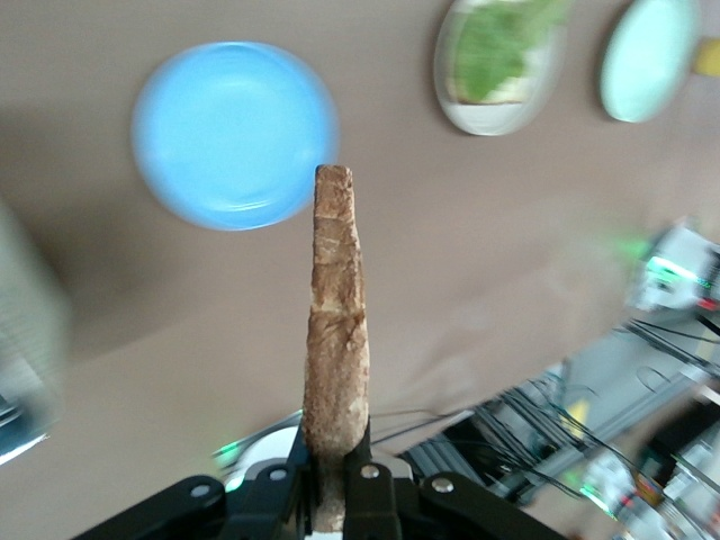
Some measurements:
The width across the blue plate at x=236, y=124 works out to 0.23 m.
